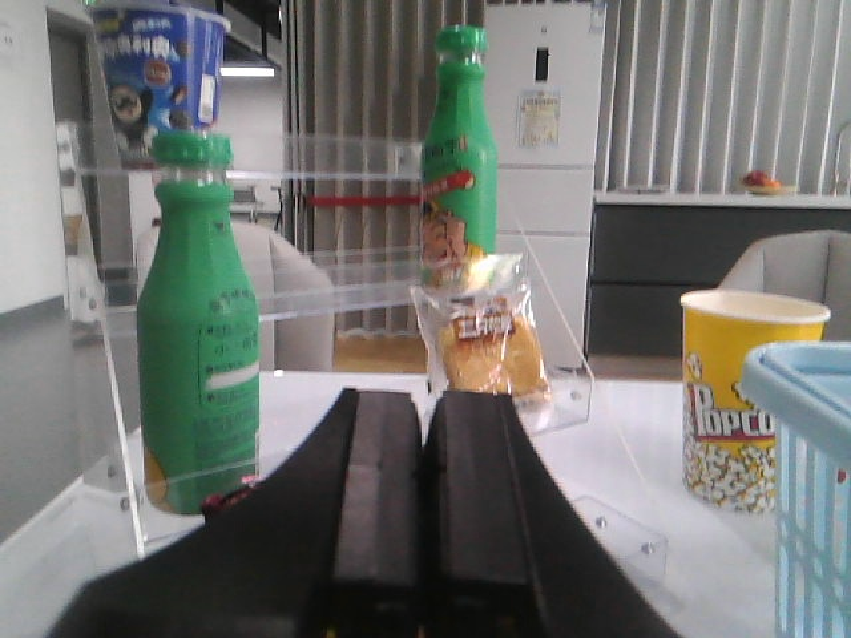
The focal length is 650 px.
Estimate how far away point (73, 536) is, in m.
0.516
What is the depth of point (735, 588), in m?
0.472
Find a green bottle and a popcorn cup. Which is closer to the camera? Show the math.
Green bottle: at (196, 313), depth ~ 34.9 cm
Popcorn cup: at (161, 49), depth ~ 44.6 cm
Compare the depths: 34.9 < 44.6
Answer: green bottle
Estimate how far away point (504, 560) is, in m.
0.073
